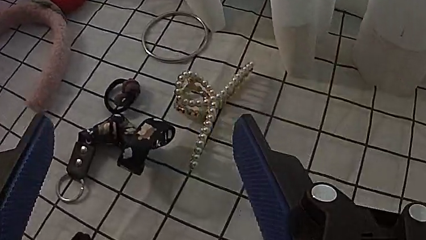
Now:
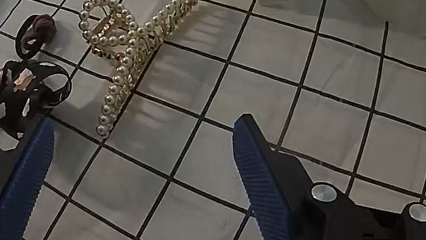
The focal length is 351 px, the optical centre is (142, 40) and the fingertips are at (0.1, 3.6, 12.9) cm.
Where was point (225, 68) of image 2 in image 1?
[270, 120]
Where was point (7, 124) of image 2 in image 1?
[129, 164]
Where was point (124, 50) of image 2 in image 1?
[207, 109]
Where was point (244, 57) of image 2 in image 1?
[282, 112]
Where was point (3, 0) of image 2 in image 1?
[82, 62]
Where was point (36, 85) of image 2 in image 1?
[156, 135]
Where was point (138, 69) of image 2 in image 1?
[212, 122]
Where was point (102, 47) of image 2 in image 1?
[184, 106]
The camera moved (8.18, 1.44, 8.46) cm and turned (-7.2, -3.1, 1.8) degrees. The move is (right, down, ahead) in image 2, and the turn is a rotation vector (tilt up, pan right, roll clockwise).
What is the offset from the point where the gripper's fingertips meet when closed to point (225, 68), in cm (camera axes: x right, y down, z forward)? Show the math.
Same point in image 1: (270, 120)
Lens distortion: too large to triangulate
Depth by eye: about 20.9 cm
Right of the camera = (x - centre x) * depth / focal length = (225 - 142) * 20.9 / 351 = 4.9 cm
Down from the camera = (y - centre y) * depth / focal length = (68 - 40) * 20.9 / 351 = 1.7 cm
From the fingertips = (right, down, depth) - fingertips = (4.9, 1.7, 20.9) - (0.1, 3.6, 12.9) = (4.8, -1.9, 8.0) cm
Between the fingers? no
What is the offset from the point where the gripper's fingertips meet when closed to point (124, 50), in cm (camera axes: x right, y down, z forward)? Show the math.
Same point in image 1: (207, 109)
Lens distortion: small
Corrected for the turn = (207, 109) rotated by (7.2, 3.1, -1.8) degrees = (227, 62)
Parallax in x = 227 - 124 = 103 px
Pixels from centre = 227 - 142 = 85 px
Depth = (focal length * move right - pixels from centre * move ahead) / parallax = (351 * 8.18 - 85 * 8.46) / 103 = (2871.18 - 719.1) / 103 = 2152.08 / 103 = 20.9 cm
Right of the camera = (x - centre x) * depth / focal length = (124 - 142) * 20.9 / 351 = -1.1 cm
Down from the camera = (y - centre y) * depth / focal length = (50 - 40) * 20.9 / 351 = 0.6 cm
From the fingertips = (right, down, depth) - fingertips = (-1.1, 0.6, 20.9) - (0.1, 3.6, 12.9) = (-1.2, -3.0, 8.0) cm
Between the fingers? no
